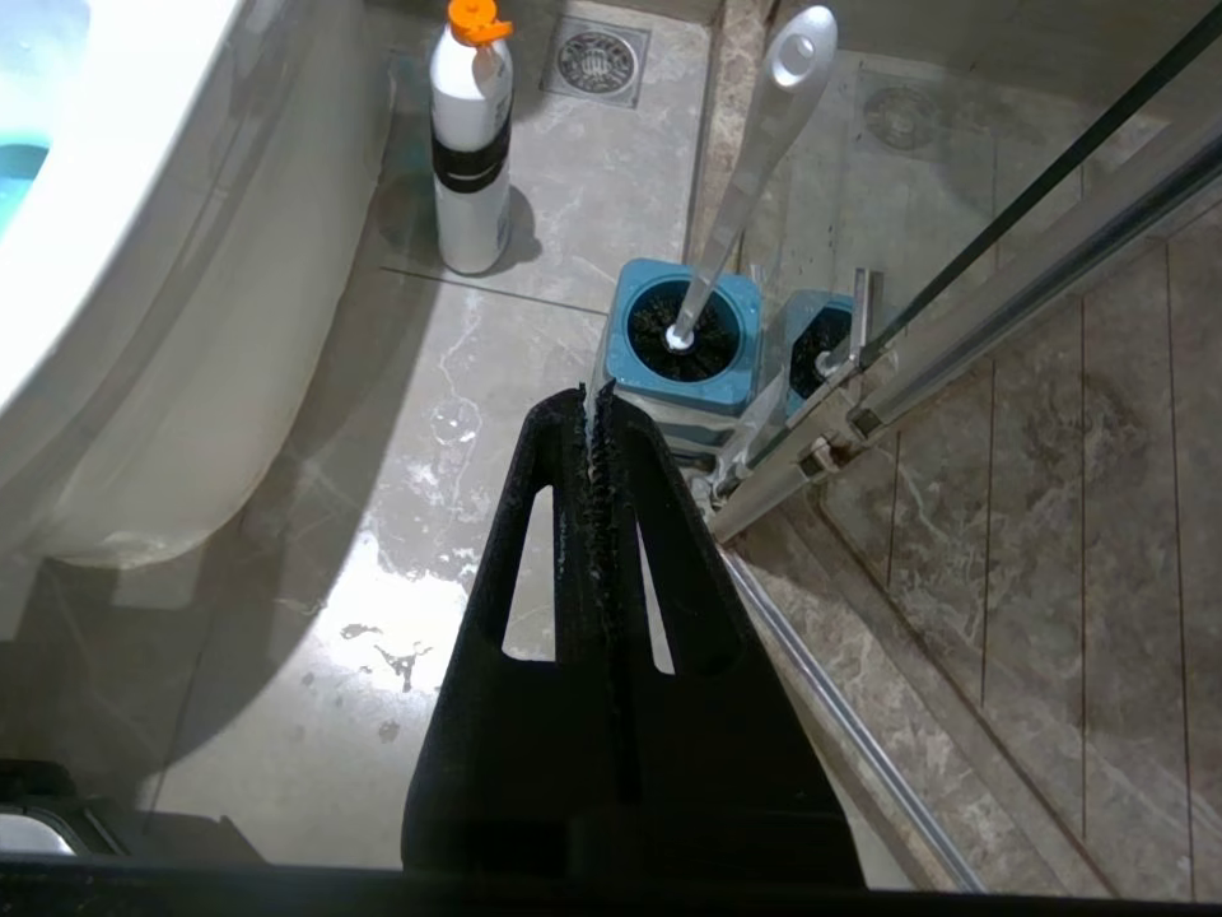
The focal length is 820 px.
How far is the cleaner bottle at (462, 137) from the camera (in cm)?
59.7
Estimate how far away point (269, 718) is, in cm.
64.5
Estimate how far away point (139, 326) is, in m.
0.36
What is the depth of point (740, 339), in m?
0.56
